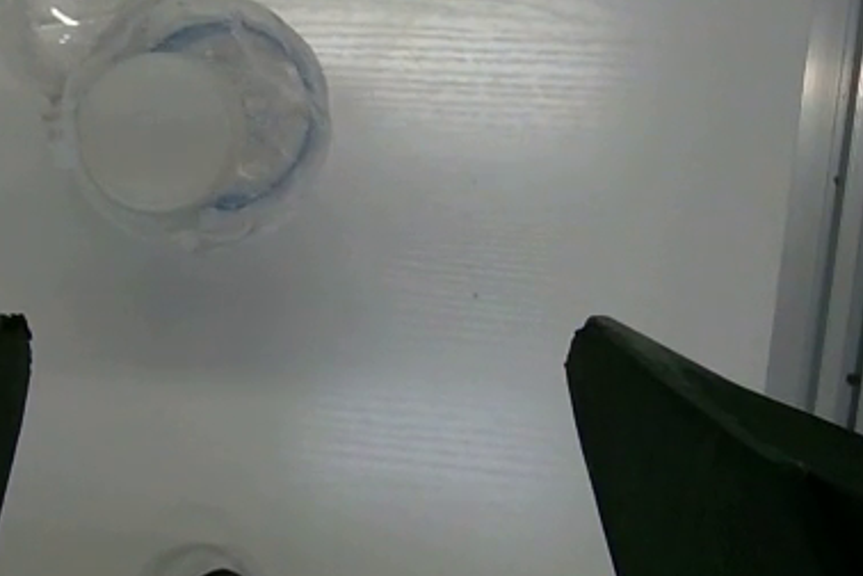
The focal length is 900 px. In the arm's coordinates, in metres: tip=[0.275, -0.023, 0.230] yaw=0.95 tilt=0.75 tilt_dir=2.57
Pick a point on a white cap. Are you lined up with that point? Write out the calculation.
White cap: pixel (156, 122)
Spot straight below the gripper: (325, 192)
Error right in the image ~ -0.028 m
Error up in the image ~ 0.034 m
Image right, in the arm's axes = (cos(yaw), sin(yaw)) = (cos(0.95), sin(0.95)) = (0.582, 0.813)
Image up, in the arm's axes = (-sin(yaw), cos(yaw)) = (-0.813, 0.582)
Move = error right * image right + error up * image up = -0.028 * (0.582, 0.813) + 0.034 * (-0.813, 0.582) = (-0.044, -0.003) m
New position = tip + move = (0.275, -0.023) + (-0.044, -0.003) = (0.231, -0.026) m
Length of the move = sqrt((-0.044)**2 + (-0.003)**2) = 0.044 m
Lined up (within 0.02 m)? 0.044 >= 0.02, so no
